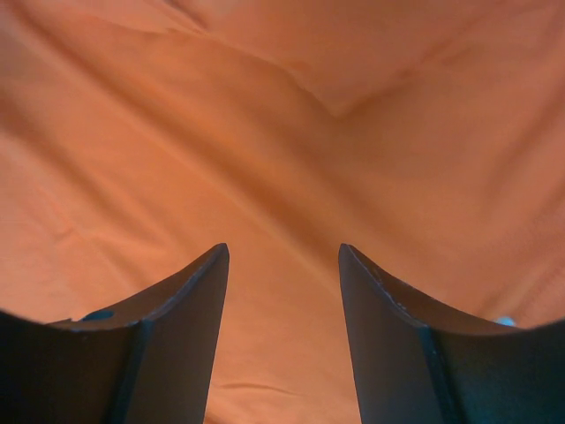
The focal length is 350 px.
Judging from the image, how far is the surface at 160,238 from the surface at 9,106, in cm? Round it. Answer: 16 centimeters.
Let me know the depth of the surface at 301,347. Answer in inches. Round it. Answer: 10 inches.
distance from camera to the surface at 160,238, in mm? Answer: 267 millimeters.
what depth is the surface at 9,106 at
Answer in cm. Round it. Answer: 27 centimeters.
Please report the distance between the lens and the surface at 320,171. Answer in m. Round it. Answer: 0.21 meters.
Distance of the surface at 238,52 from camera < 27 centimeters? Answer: Yes.
